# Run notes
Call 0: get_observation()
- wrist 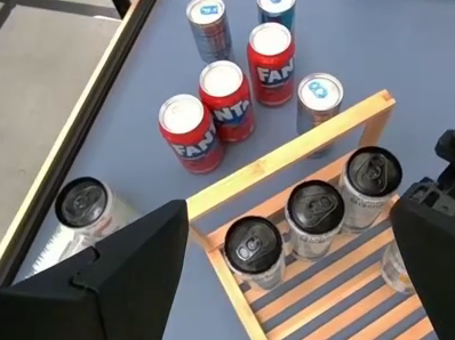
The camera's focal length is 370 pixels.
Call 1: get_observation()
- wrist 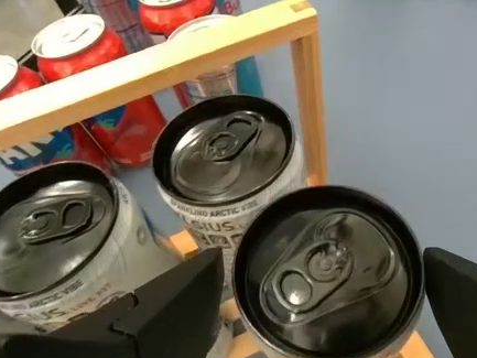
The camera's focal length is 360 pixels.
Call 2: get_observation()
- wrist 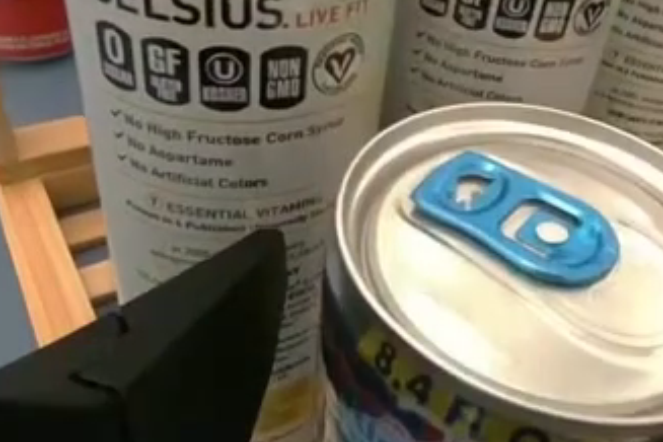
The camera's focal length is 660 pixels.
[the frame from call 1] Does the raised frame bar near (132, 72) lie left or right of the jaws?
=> Left
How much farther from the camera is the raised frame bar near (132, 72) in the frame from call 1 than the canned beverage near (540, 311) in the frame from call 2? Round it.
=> 0.07 m
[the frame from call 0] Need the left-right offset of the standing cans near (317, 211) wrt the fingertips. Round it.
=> Right 0.04 m
